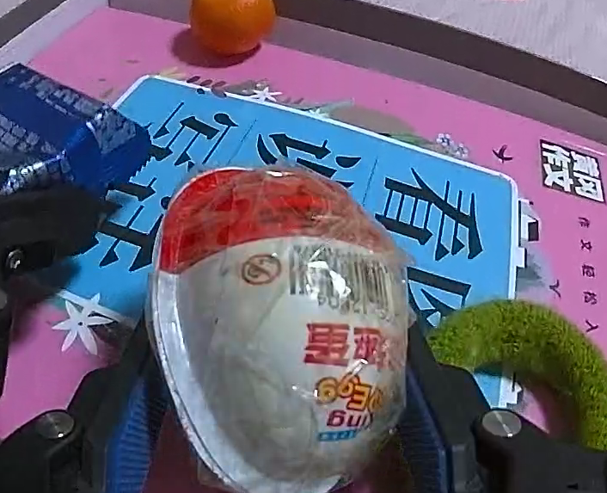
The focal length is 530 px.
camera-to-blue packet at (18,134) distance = 0.124 meters
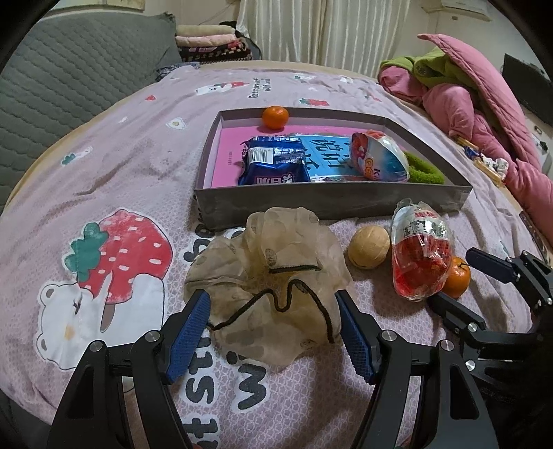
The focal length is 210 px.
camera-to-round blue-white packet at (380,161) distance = 0.170 meters
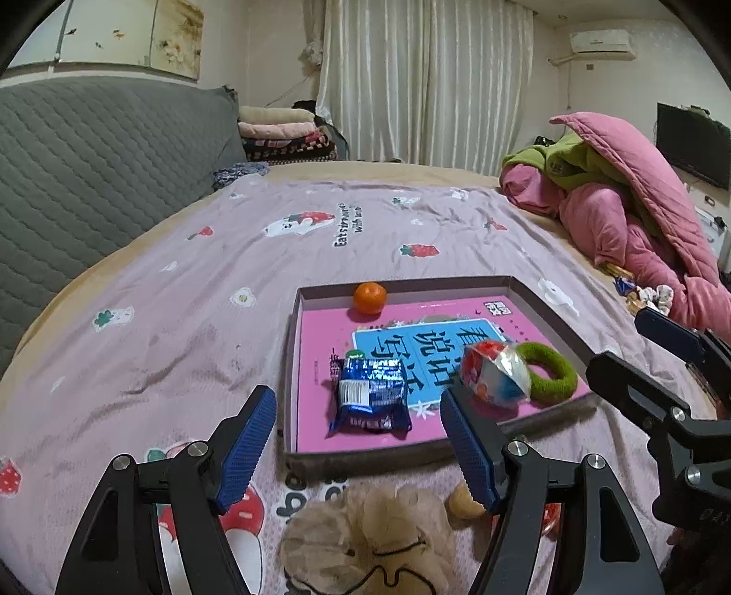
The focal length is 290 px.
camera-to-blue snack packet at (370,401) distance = 0.205 meters
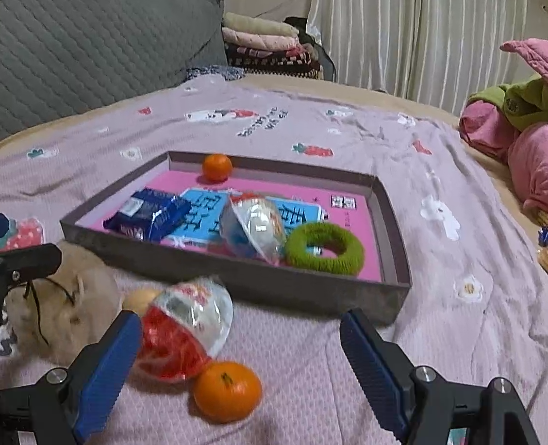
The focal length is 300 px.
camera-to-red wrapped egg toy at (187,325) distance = 0.147 meters
